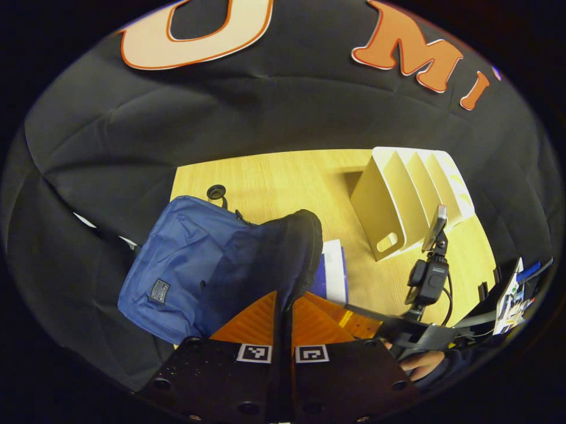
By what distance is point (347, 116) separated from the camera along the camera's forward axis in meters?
0.441

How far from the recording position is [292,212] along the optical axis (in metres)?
0.495

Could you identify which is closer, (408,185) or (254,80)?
(254,80)

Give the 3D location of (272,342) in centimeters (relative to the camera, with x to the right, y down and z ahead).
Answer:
(-0.5, 7.3, 7.3)

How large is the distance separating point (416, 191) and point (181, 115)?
1.914ft

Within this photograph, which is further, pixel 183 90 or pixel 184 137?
pixel 184 137

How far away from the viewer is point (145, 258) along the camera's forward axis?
261 millimetres

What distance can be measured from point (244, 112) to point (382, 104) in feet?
1.241

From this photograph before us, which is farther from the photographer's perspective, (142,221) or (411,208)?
(142,221)

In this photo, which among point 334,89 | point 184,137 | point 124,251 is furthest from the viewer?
point 124,251

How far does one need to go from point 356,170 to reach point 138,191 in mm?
736

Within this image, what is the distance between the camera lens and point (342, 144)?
0.589m

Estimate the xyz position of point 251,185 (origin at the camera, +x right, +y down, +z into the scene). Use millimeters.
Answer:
(-91, -88, 534)

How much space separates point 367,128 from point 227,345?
64.9 cm

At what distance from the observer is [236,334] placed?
7.8cm

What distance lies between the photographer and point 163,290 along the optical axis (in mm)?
245

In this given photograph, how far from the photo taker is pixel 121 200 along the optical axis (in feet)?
1.485

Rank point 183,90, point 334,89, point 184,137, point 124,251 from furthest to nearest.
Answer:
point 124,251, point 184,137, point 334,89, point 183,90

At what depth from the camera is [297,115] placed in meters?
0.425

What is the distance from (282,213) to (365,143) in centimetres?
42.8

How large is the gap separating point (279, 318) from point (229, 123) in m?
0.479

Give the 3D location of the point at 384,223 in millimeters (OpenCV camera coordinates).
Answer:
(224, 28, 376)

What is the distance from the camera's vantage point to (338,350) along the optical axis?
0.194 ft
